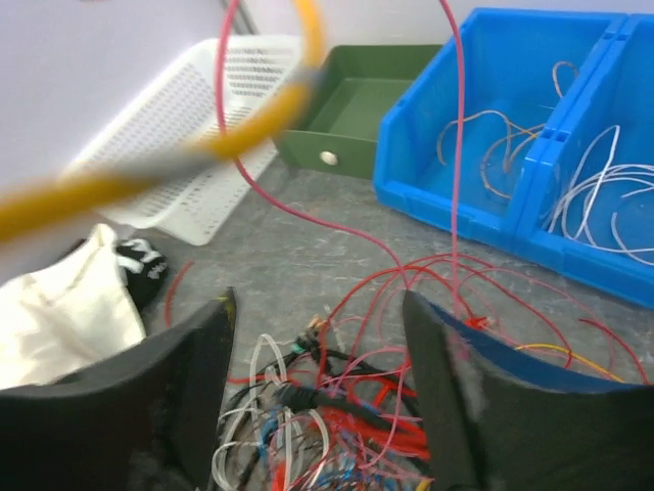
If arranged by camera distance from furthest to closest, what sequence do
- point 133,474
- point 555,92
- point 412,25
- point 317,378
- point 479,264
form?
1. point 412,25
2. point 555,92
3. point 479,264
4. point 317,378
5. point 133,474

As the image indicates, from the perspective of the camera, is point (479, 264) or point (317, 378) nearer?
point (317, 378)

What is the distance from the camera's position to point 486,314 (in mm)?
370

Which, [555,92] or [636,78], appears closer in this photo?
[636,78]

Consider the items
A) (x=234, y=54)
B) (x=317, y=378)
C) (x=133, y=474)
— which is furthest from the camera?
(x=234, y=54)

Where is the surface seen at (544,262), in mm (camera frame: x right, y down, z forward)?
(195, 14, 353)

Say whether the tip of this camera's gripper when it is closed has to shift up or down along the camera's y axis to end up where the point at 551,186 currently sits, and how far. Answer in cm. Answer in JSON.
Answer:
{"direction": "up", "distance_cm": 7.0}

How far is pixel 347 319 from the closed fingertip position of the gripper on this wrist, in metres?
0.268

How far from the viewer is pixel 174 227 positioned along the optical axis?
47.0 cm

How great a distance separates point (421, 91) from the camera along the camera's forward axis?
1.352 feet

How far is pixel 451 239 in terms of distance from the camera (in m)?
0.426

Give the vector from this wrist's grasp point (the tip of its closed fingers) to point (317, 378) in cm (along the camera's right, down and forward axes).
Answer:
(-0.5, 10.4, 22.6)

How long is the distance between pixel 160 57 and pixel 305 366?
54.8cm

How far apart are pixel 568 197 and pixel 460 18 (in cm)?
28.5

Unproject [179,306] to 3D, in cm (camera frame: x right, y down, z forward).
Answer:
(-18.0, 7.4, 49.3)

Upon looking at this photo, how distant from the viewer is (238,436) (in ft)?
1.241

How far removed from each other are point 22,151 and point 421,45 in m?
0.556

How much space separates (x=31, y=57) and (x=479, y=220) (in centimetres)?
58.1

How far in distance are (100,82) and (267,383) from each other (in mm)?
499

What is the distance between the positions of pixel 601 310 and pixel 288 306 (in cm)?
29.7

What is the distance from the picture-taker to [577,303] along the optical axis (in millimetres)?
350

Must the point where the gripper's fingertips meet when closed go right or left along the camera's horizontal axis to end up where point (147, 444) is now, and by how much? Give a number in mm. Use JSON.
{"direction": "left", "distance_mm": 31}

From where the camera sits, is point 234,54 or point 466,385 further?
point 234,54

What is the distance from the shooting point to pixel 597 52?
0.357m

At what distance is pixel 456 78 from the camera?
0.459 meters

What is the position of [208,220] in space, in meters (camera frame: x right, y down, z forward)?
(-0.149, -0.033, 0.513)

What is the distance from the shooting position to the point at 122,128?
0.609 meters
